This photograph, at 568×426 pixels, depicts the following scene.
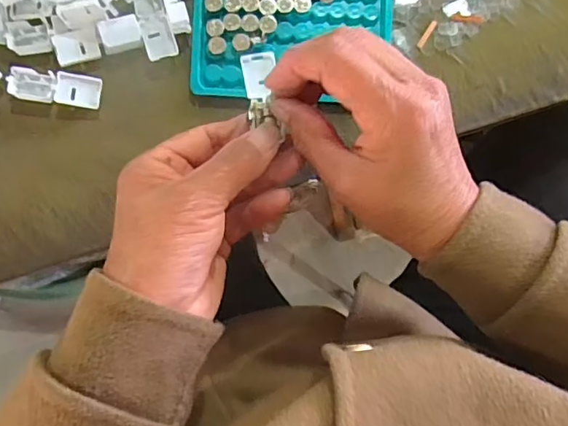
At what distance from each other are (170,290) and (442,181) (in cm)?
13.8

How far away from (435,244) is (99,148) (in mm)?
214

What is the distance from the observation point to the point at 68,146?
0.330 m

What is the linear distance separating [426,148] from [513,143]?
0.240 metres

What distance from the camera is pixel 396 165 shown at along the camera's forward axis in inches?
9.57

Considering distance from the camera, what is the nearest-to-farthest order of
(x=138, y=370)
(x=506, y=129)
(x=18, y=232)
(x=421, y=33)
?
(x=138, y=370) < (x=18, y=232) < (x=421, y=33) < (x=506, y=129)

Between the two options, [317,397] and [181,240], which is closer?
[317,397]

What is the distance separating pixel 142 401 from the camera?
0.237 m

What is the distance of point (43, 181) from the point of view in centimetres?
32.7

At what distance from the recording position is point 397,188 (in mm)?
250

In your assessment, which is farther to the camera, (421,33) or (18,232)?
(421,33)

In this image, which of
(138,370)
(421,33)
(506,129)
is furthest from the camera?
(506,129)

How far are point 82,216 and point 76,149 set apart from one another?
42 millimetres

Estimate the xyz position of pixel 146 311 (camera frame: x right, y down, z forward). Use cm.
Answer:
(-6.1, 4.3, 22.7)

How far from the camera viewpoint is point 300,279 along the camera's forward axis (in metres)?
1.015

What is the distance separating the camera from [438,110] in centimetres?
23.9

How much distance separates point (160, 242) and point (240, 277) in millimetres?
352

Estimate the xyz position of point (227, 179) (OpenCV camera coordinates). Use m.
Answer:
(-0.028, -0.016, 0.257)

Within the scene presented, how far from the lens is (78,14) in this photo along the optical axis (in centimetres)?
32.6

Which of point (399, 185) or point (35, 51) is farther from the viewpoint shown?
point (35, 51)

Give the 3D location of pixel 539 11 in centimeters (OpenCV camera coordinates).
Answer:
(17.5, -13.8, 36.4)

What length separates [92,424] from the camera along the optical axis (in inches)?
8.68

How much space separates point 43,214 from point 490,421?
0.277 metres
